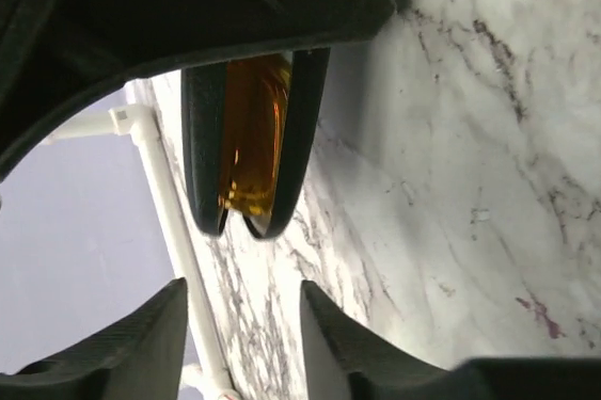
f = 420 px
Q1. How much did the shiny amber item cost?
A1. The photo can't tell me its price.

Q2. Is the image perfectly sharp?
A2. No, it's somewhat soft

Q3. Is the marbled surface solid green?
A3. No, it's whitish with dark veins

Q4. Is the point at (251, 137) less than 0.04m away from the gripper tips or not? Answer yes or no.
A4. No.

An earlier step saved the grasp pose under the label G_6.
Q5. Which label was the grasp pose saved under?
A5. G_6

